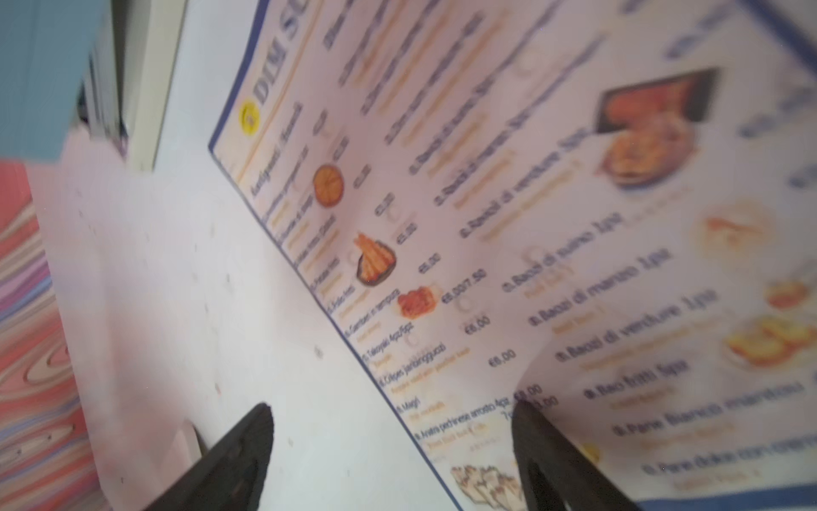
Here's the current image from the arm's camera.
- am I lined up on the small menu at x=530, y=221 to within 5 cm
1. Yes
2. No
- 2
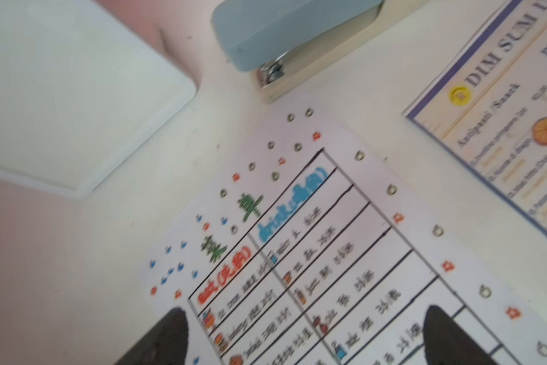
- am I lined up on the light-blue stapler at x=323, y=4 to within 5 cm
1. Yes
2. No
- 2
